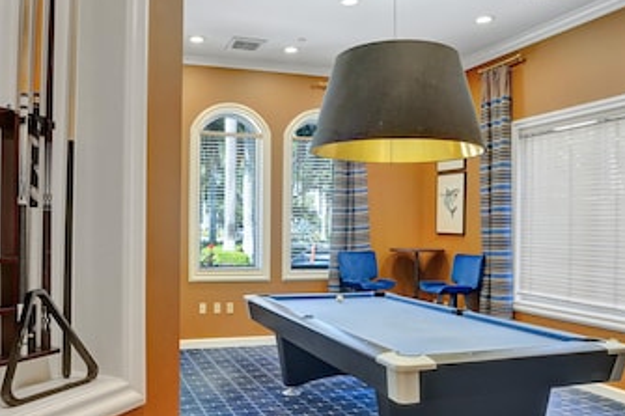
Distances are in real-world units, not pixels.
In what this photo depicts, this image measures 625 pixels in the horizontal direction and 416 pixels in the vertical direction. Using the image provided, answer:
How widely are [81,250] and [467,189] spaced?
5.18 m

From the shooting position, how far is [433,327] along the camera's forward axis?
144 inches

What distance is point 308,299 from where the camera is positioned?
4.77 metres

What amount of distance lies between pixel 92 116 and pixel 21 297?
1.90ft

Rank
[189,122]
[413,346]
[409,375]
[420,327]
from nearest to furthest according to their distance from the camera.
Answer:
1. [409,375]
2. [413,346]
3. [420,327]
4. [189,122]

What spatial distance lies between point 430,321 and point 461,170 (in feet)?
9.49

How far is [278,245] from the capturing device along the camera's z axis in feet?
21.0

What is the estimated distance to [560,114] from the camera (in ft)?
17.3

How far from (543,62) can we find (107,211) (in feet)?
15.8

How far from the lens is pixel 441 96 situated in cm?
288

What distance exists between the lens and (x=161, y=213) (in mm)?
1849

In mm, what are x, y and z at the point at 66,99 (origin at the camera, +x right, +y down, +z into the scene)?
(-759, -333, 1720)

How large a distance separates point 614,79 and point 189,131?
376 cm

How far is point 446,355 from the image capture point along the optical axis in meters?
2.74

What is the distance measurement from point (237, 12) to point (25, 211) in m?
3.75

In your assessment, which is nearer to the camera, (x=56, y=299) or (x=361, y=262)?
(x=56, y=299)

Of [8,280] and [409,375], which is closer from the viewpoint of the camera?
[8,280]

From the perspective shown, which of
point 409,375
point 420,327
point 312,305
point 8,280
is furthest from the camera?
point 312,305

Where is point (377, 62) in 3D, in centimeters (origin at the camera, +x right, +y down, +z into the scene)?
(30, -70, 290)

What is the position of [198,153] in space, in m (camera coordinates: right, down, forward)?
(-1.22, -0.57, 6.10)

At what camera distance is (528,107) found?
563 centimetres

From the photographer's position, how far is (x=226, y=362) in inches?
213
